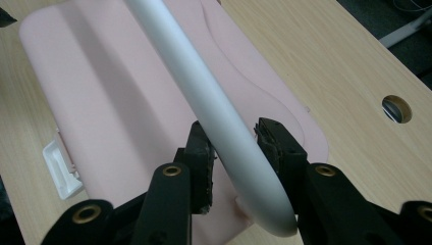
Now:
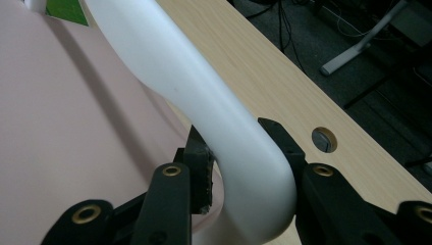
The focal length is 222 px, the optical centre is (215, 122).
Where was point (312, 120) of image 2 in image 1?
[382, 88]
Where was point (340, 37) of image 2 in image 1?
[395, 12]
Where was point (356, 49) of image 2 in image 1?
[412, 26]
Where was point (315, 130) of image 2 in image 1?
[385, 98]
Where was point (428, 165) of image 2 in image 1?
out of view
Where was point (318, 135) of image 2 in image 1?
[388, 104]
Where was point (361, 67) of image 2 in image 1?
[416, 47]
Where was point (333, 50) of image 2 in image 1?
[385, 27]
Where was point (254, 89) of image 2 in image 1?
[318, 50]
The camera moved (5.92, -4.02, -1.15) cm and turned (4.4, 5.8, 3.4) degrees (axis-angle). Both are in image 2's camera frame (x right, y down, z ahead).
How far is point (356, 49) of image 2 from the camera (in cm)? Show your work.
Match in image 1: (412, 26)
Lens distortion: small
Corrected for the turn = (412, 26) rotated by (-4.4, -5.8, -3.4) degrees = (365, 42)
Disparity in x = 365 − 356 = 9 px, too small to triangulate
Depth ≈ 146.0 cm
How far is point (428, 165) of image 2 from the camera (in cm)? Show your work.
Match in image 1: out of view, so can't triangulate
Depth ≈ 116.2 cm
